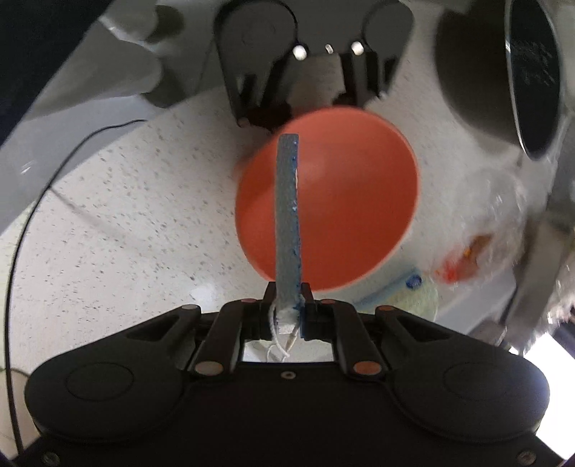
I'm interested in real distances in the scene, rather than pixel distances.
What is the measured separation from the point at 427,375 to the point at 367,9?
0.173 metres

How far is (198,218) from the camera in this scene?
0.241 metres

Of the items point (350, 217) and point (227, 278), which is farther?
point (227, 278)

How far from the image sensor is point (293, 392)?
0.049 m

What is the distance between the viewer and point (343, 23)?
0.121 m

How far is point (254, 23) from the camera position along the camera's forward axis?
0.107 meters

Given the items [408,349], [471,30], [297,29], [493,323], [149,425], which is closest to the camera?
[149,425]

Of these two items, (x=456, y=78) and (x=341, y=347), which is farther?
(x=456, y=78)

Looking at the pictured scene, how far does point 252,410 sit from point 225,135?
0.209 metres

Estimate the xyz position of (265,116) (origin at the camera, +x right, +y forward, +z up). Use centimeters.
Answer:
(-1.4, 17.2, 7.3)

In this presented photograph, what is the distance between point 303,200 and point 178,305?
0.182m

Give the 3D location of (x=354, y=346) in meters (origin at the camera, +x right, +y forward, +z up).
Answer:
(0.018, 0.066, -0.033)

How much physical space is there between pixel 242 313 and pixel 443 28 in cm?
32.2

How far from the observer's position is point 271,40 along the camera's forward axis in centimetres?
11.8

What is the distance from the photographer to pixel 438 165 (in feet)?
0.979

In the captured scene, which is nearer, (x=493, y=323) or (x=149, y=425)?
(x=149, y=425)

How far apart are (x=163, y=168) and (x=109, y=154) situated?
5.2 centimetres

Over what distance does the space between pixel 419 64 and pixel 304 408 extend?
31.2cm

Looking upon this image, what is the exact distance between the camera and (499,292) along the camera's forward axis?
1.225ft

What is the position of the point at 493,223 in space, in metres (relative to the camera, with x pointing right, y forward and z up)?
(0.314, 0.323, 0.003)

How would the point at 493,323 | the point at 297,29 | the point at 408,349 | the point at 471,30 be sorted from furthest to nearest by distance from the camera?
the point at 493,323
the point at 471,30
the point at 297,29
the point at 408,349

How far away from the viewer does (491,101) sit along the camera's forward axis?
0.589 ft

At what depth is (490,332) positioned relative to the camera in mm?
334
